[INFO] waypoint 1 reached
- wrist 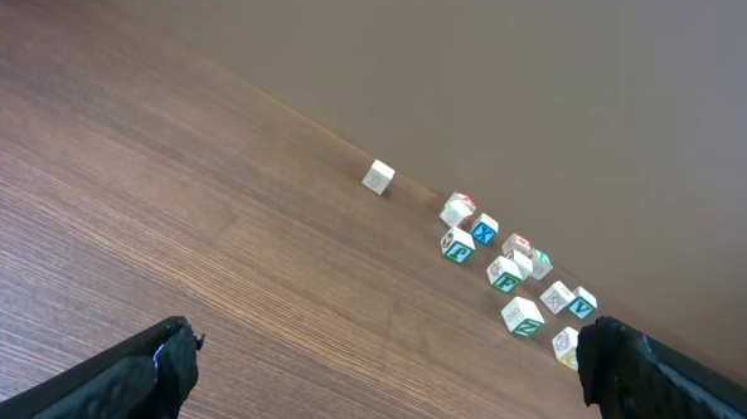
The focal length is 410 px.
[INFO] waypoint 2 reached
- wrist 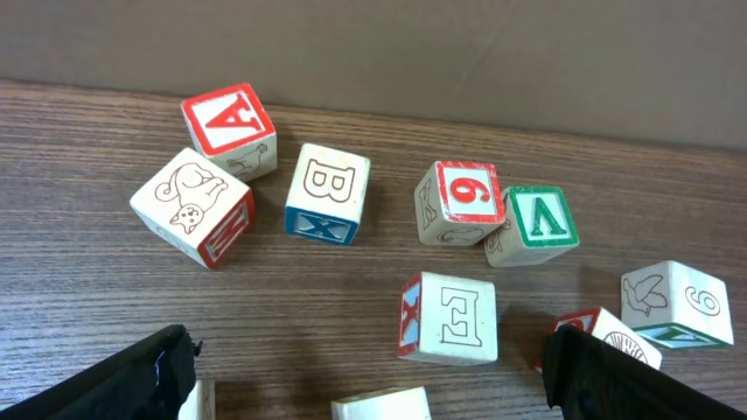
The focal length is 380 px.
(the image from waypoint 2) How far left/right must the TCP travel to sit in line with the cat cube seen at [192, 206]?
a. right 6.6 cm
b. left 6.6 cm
b. left 6.6 cm

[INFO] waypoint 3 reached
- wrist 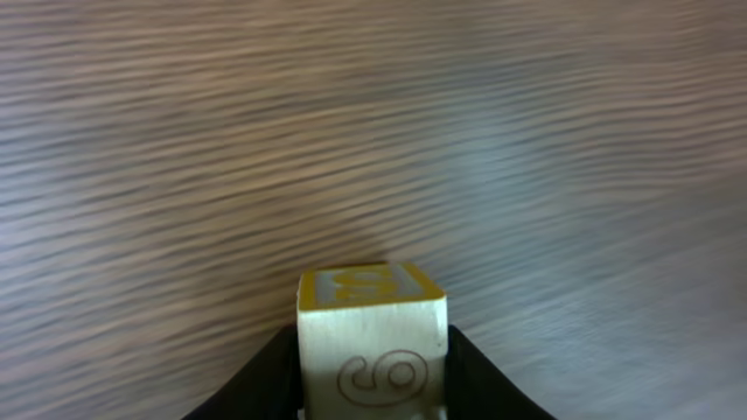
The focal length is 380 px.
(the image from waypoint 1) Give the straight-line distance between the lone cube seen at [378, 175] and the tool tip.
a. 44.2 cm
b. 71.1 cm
a. 44.2 cm

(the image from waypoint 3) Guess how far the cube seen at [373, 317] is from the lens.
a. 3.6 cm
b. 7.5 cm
b. 7.5 cm

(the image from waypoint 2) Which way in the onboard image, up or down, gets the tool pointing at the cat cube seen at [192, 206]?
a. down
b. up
b. up

